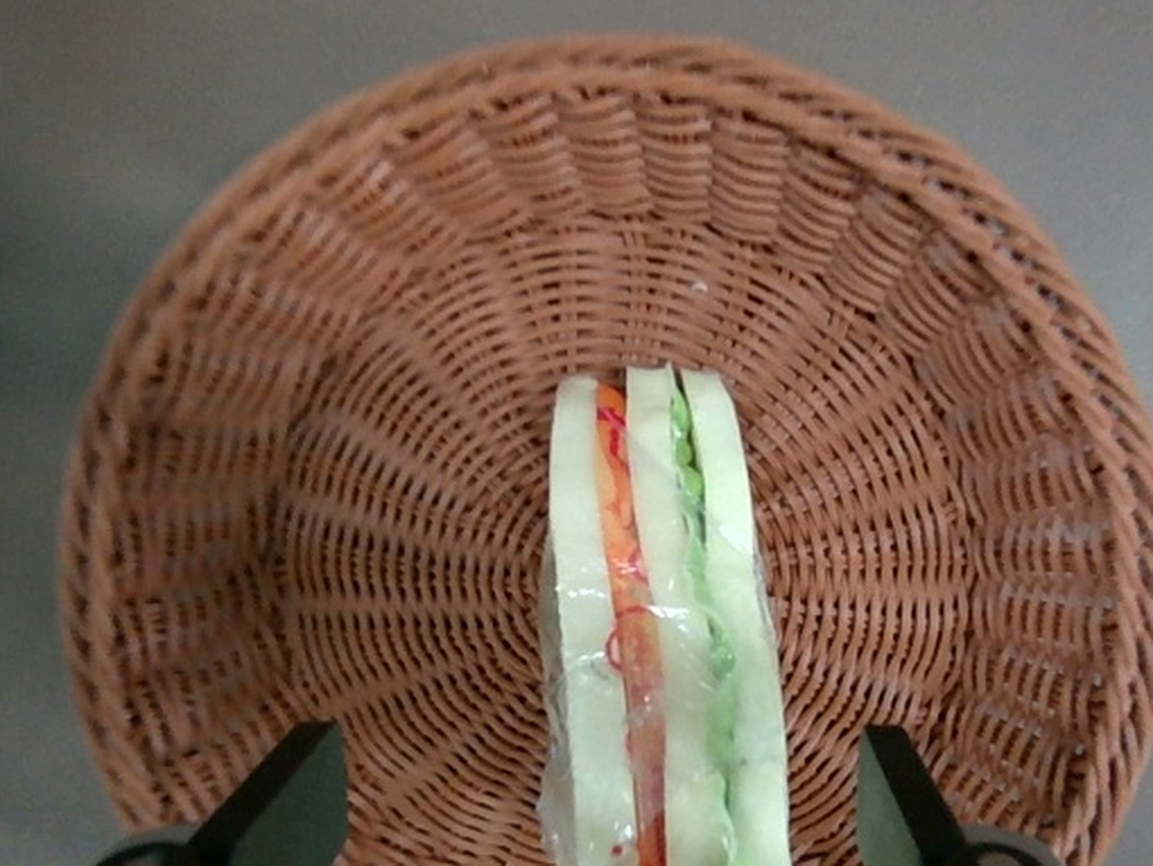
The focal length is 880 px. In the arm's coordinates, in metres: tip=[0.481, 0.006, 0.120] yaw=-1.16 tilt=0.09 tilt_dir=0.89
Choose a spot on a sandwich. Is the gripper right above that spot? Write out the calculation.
Sandwich: at (663, 697)
Spot straight below the gripper: (620, 692)
Gap right in the picture ≈ 0.009 m
Gap up in the picture ≈ -0.002 m
Picture right, in the arm's axes = (cos(yaw), sin(yaw)) = (cos(-1.16), sin(-1.16)) = (0.399, -0.917)
Picture up, in the arm's axes = (-sin(yaw), cos(yaw)) = (0.917, 0.399)
Move = gap right × picture right + gap up × picture up = 0.009 × (0.399, -0.917) + (-0.002) × (0.917, 0.399) = (0.002, -0.009) m
Goal = tip + move = (0.481, 0.006) + (0.002, -0.009) = (0.483, -0.003) m
Length of the move = √(0.002² + (-0.009)²) = 0.009 m
Lined up (within 0.02 m)? 0.009 < 0.02, so yes
